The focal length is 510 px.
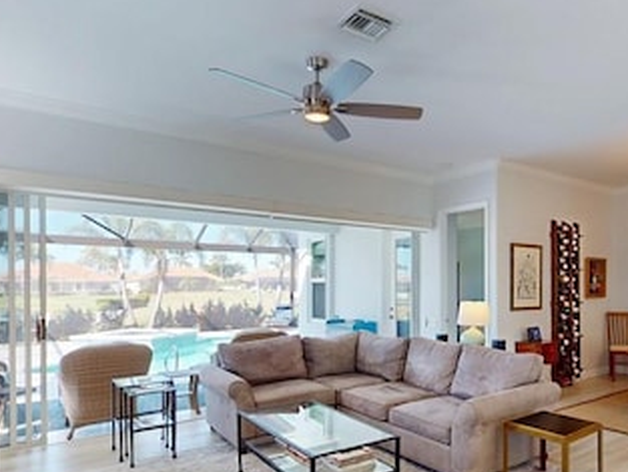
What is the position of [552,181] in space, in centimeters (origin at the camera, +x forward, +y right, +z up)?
(618, 307, 70)

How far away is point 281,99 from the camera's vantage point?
4.19m

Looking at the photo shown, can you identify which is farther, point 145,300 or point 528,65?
point 145,300

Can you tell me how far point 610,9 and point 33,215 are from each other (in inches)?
180

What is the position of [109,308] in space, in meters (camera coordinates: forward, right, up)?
(8.54, -2.98, -1.15)

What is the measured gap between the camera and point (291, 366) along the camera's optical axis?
4.94 m

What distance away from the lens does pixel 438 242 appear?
20.9 ft

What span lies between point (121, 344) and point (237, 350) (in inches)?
47.6

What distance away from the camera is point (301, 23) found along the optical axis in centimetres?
292

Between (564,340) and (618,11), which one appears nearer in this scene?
(618,11)

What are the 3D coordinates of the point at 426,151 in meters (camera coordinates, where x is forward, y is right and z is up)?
(5.39, 1.22, 0.88)

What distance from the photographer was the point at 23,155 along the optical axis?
4.54 m

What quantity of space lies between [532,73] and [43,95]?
3.59m

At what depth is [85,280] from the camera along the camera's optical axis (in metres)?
8.37

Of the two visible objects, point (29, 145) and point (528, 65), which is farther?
point (29, 145)

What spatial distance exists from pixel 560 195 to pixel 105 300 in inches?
269

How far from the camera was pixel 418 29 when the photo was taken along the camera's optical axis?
2863 millimetres

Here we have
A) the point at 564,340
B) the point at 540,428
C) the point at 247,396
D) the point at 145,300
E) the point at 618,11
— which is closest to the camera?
the point at 618,11

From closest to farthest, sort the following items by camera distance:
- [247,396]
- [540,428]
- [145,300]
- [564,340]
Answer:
1. [540,428]
2. [247,396]
3. [564,340]
4. [145,300]

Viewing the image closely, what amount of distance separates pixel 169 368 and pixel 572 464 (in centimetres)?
636

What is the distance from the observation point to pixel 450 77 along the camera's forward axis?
11.5ft

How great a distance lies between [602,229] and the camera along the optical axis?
6.82 meters

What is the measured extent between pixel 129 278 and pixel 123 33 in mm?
5990
